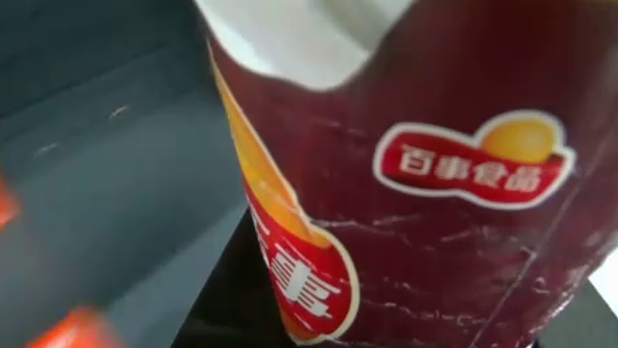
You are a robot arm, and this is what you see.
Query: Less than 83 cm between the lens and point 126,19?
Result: Yes
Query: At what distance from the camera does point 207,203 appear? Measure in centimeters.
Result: That's 35.5 cm.
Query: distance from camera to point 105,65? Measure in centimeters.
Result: 37.5 cm or so.
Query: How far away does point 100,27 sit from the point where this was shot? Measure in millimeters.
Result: Approximately 357 mm.
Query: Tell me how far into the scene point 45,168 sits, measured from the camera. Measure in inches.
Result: It's 14.5 in away.
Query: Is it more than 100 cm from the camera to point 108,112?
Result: No
